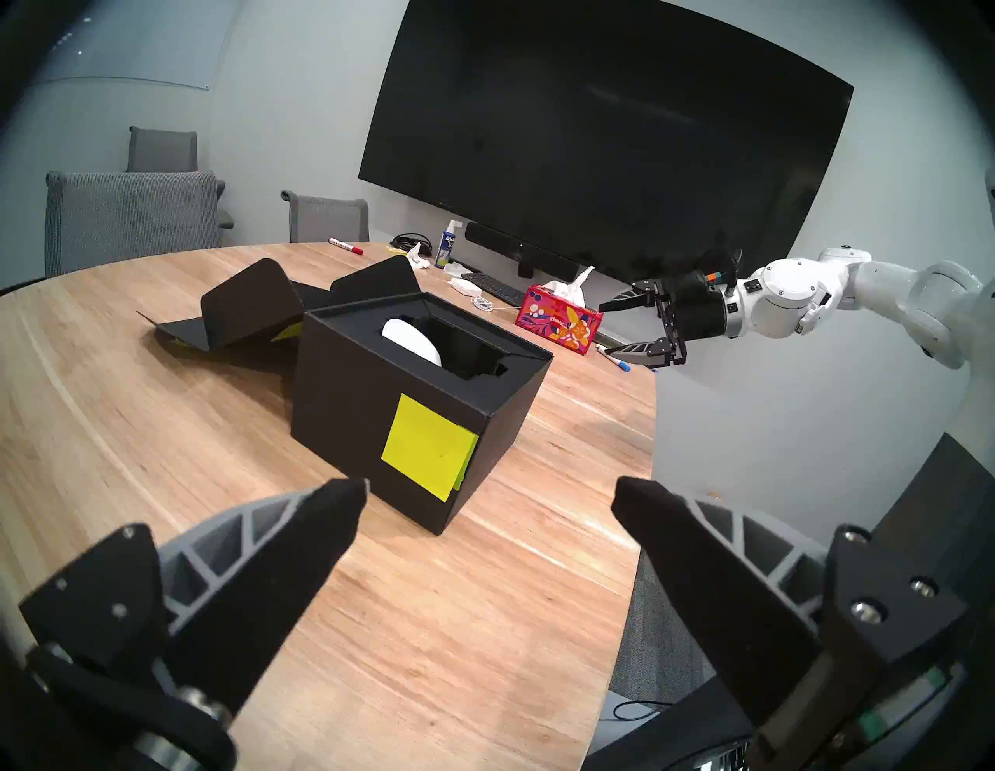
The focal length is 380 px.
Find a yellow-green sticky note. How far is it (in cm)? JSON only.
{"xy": [426, 448], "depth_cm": 35.4}
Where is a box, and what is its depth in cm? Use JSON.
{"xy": [547, 314], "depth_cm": 108.8}
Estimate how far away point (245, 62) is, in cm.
164.0
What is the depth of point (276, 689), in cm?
20.8
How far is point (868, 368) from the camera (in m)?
1.20
